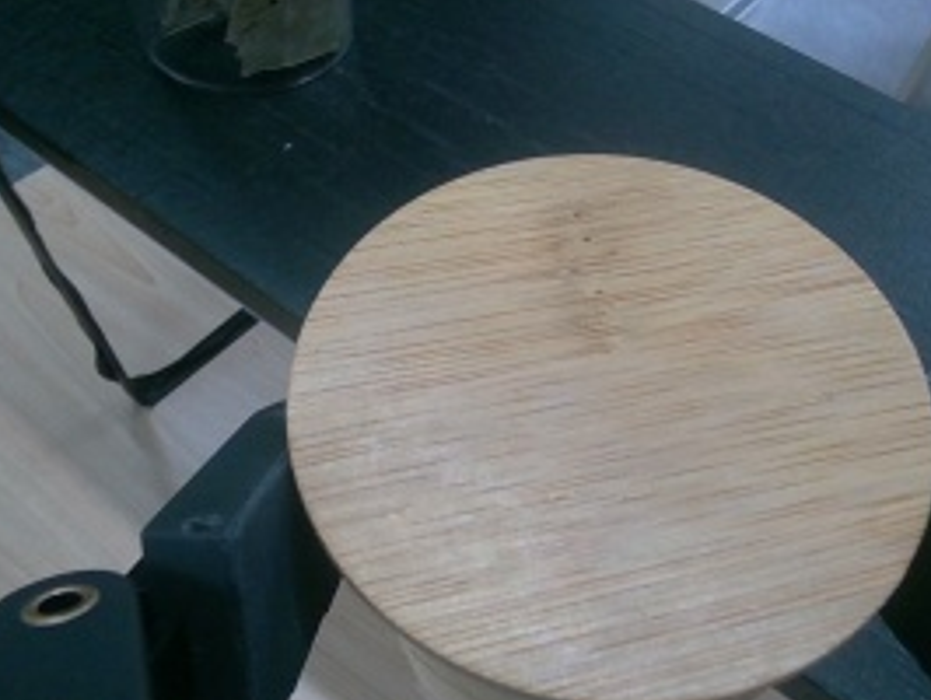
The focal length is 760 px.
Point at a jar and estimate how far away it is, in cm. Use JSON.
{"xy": [246, 29], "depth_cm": 20.2}
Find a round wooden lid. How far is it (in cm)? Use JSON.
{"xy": [610, 414], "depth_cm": 7.6}
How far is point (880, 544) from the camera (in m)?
0.071
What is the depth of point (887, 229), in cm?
21.6
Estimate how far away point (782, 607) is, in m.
0.068
